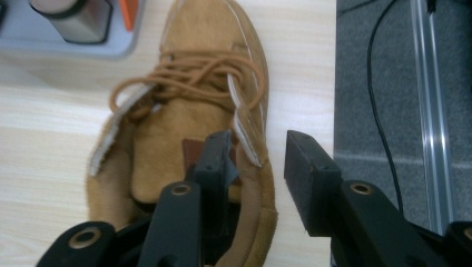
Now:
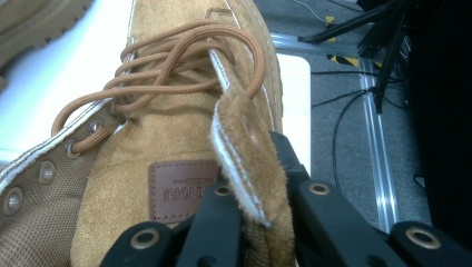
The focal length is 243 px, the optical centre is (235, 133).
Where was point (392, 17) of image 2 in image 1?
out of view
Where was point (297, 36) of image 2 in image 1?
out of view
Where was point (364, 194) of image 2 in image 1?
[405, 110]
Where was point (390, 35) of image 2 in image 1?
out of view
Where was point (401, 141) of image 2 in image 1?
[459, 46]
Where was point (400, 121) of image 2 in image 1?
[460, 20]
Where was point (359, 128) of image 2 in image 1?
[402, 34]
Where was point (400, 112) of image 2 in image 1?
[460, 9]
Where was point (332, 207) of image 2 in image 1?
on the gripper
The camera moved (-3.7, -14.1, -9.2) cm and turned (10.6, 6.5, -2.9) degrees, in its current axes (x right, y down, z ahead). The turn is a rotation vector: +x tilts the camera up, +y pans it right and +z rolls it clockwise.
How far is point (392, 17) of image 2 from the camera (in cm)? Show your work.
Match in image 1: out of view, so can't triangulate
Estimated depth ~ 101.2 cm
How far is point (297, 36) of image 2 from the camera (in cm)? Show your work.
Match in image 1: out of view, so can't triangulate
Estimated depth ~ 126.3 cm
